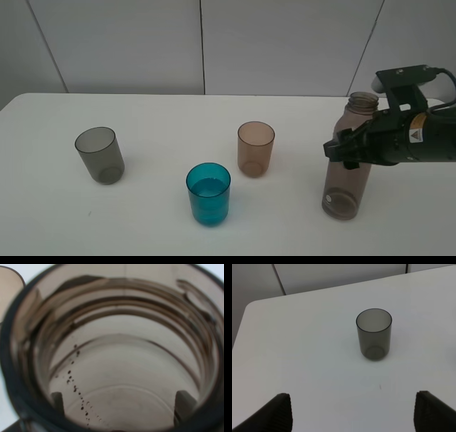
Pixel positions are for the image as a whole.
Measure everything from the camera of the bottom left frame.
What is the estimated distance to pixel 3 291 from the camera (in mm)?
294

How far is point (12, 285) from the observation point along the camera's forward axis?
0.299 m

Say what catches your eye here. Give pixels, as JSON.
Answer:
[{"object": "bottle", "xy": [119, 351]}]
